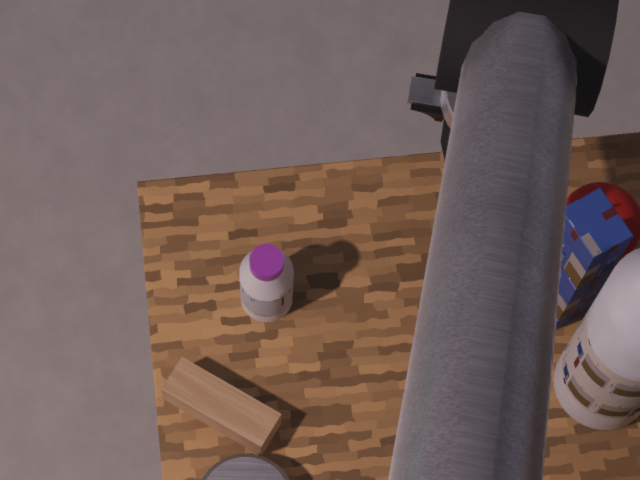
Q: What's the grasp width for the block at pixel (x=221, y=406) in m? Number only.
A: 0.04
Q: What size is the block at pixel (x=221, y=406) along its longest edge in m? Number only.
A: 0.11
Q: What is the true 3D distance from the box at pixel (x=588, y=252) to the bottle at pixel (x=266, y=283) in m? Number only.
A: 0.28
